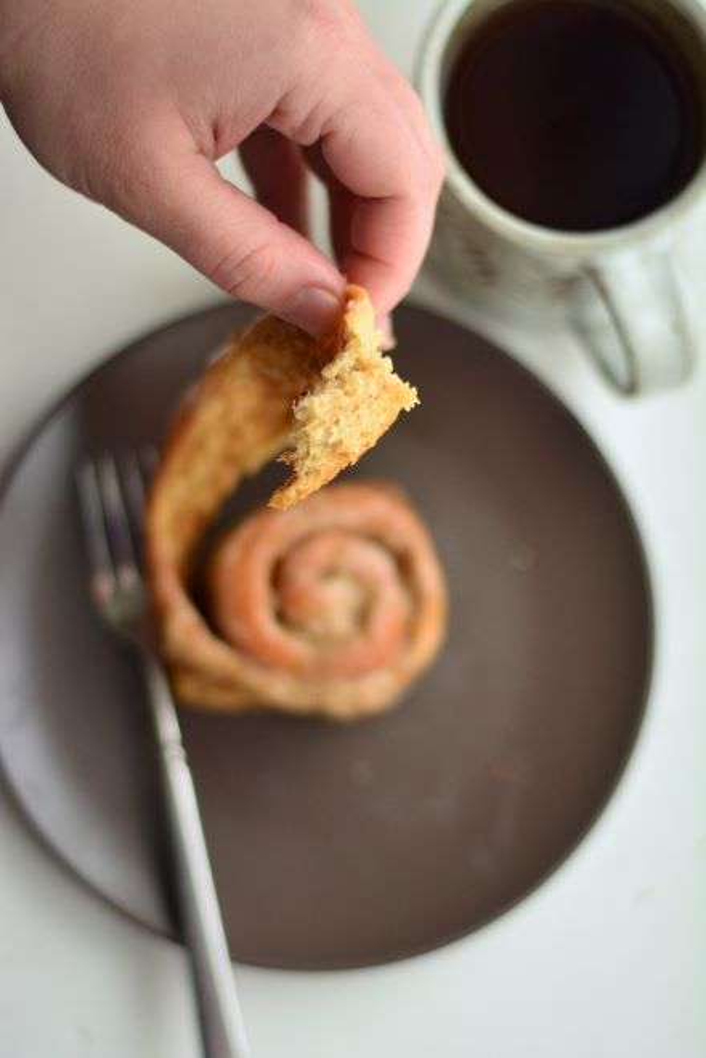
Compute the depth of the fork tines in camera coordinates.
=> 49.8 cm
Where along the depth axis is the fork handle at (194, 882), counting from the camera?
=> 46.9 cm
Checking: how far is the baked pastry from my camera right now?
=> 51.5 cm
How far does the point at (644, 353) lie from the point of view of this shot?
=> 47.9 cm
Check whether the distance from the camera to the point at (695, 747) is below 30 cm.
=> No
